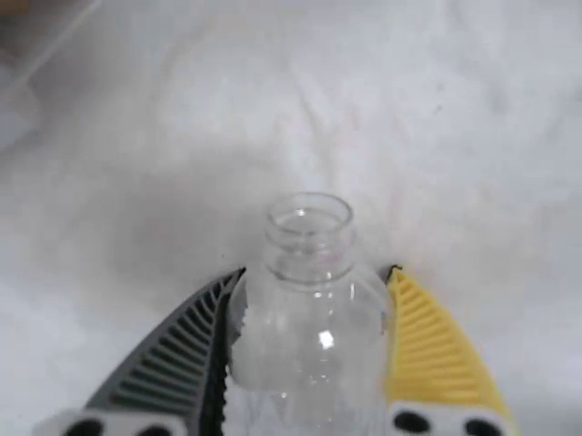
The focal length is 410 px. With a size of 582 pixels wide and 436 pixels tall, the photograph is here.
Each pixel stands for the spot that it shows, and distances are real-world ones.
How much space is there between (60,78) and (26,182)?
35 mm

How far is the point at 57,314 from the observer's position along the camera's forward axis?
14.7 cm

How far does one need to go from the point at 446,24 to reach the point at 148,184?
0.299 feet

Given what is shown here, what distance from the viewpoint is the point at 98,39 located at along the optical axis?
4.09 inches

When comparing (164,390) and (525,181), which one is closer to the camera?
(164,390)

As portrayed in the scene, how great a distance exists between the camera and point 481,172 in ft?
0.385

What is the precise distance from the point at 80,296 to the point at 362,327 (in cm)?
9.9

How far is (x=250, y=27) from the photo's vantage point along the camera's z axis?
0.334 feet

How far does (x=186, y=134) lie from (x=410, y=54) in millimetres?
63

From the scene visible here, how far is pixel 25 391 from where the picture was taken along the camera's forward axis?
164mm

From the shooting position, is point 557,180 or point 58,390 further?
point 58,390

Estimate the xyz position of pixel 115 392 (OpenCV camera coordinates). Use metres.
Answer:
(-0.036, 0.036, 0.084)

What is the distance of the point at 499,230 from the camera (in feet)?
0.413

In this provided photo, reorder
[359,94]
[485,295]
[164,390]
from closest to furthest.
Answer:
[164,390]
[359,94]
[485,295]

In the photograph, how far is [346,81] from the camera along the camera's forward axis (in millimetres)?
107

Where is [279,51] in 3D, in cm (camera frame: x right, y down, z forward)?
(-0.3, -4.3, 10.4)

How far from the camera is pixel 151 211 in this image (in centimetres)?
12.7

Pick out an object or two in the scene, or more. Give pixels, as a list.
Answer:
- open-necked bottle (307, 351)
